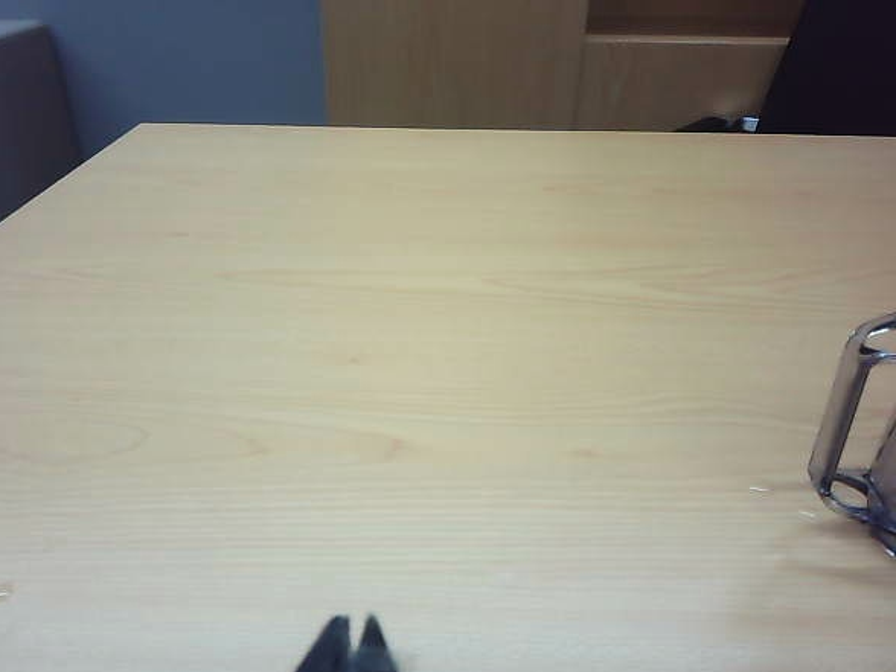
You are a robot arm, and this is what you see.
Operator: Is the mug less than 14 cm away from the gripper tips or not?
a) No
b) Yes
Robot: a
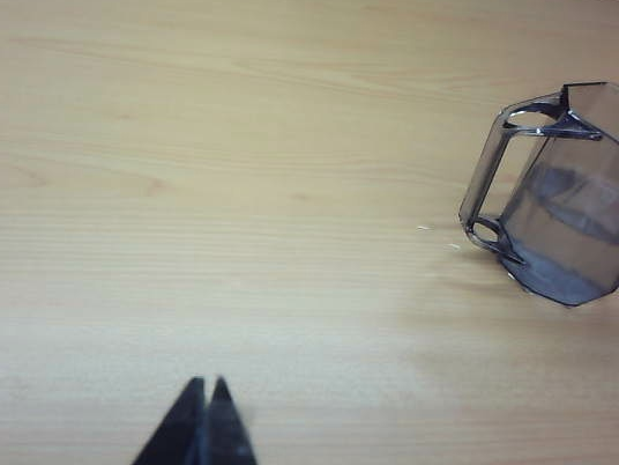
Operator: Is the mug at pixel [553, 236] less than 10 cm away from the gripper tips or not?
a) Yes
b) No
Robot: b
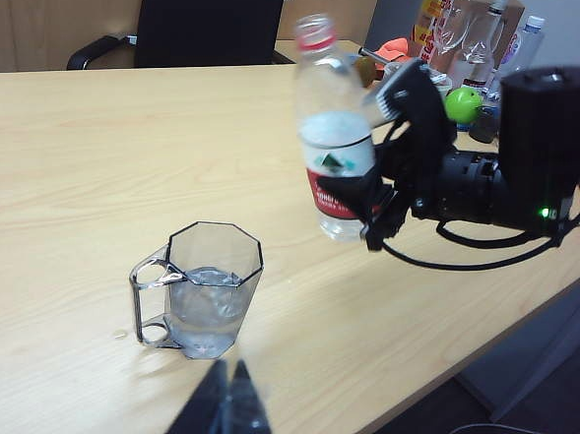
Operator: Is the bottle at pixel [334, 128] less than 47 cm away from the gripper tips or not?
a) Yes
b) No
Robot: a
